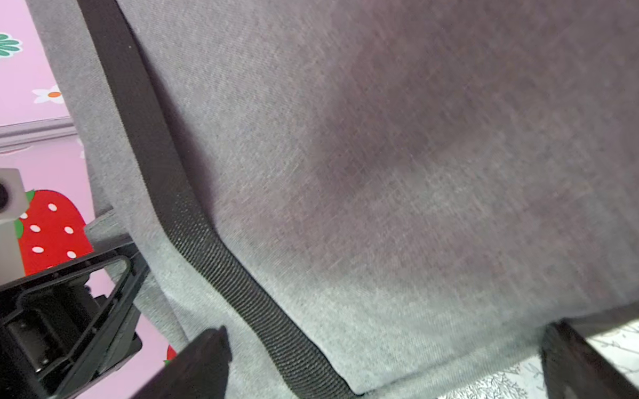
Estimate how far from the lens the surface at (x=381, y=129) is.
I'd estimate 9.4 cm.

Say the depth of the surface at (x=178, y=3).
The depth is 12.8 cm.

Please compute the straight-line distance between the surface at (x=570, y=314) and the surface at (x=60, y=138).
Somewhere around 95.4 cm.

Which one is less deep in the scene, the surface at (x=180, y=76) or the surface at (x=481, y=19)?
The nearer one is the surface at (x=481, y=19).

How far away from the viewer does the surface at (x=60, y=138) sit?
That's 82.7 cm.

